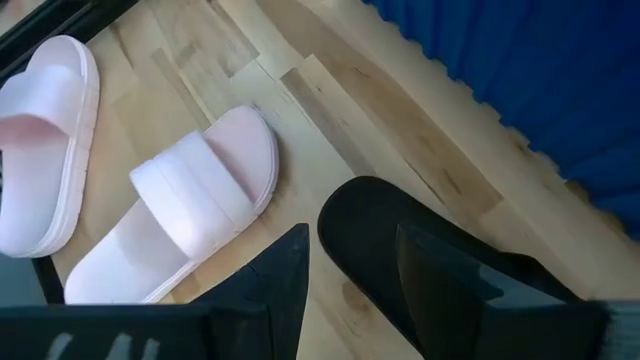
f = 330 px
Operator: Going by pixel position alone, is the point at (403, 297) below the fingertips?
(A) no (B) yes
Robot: B
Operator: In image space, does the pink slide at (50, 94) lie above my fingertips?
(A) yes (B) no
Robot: A
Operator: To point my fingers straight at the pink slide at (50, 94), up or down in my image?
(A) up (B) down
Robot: A
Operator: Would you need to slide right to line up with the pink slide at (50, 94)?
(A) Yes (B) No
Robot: B
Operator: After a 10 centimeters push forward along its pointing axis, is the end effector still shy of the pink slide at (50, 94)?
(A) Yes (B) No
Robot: A
